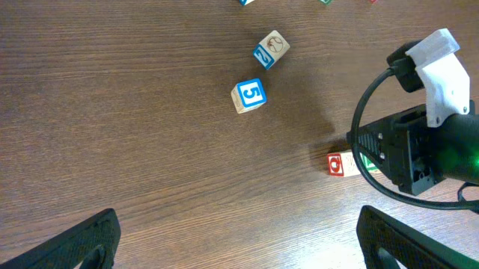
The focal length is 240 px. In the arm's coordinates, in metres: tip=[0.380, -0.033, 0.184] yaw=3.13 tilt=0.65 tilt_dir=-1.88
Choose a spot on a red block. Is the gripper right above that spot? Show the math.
Red block: at (336, 164)
Going straight down, the gripper lands at: (200, 189)
Offset right in the image ≈ 0.170 m
Offset up in the image ≈ 0.034 m
Image right, in the arm's axes = (cos(yaw), sin(yaw)) = (cos(3.13), sin(3.13)) = (-1.000, 0.012)
Image up, in the arm's axes = (-sin(yaw), cos(yaw)) = (-0.012, -1.000)
Move = offset right × image right + offset up × image up = 0.170 × (-1.000, 0.012) + 0.034 × (-0.012, -1.000) = (-0.170, -0.032) m
Target = tip + move = (0.380, -0.033) + (-0.170, -0.032) = (0.210, -0.065) m
Distance to move = √((-0.170)² + (-0.032)²) = 0.173 m
Lined up (within 0.02 m)? 0.173 ≥ 0.02, so no
